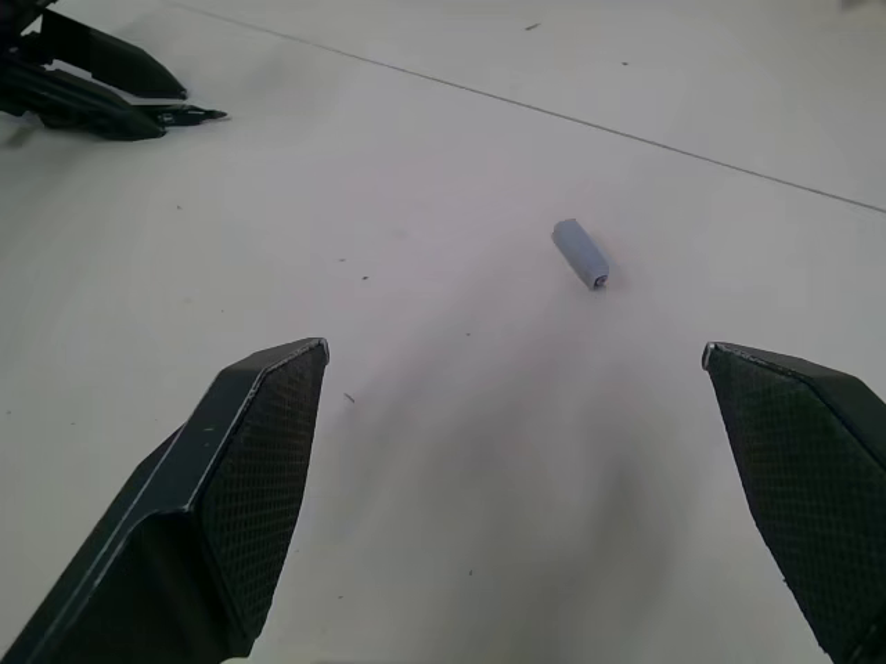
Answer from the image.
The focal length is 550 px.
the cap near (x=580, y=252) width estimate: 1.3 cm
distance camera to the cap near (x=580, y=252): 21.0 cm
